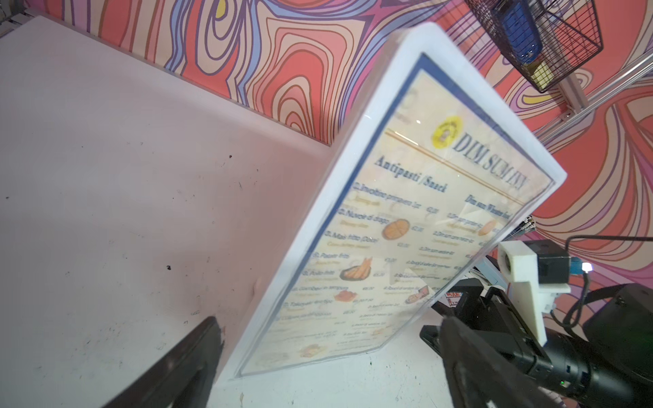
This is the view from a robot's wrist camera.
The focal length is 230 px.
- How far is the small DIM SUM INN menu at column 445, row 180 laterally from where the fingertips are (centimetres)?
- Right: 8.0 centimetres.
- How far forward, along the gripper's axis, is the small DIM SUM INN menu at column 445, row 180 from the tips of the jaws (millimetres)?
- Approximately 81 millimetres.
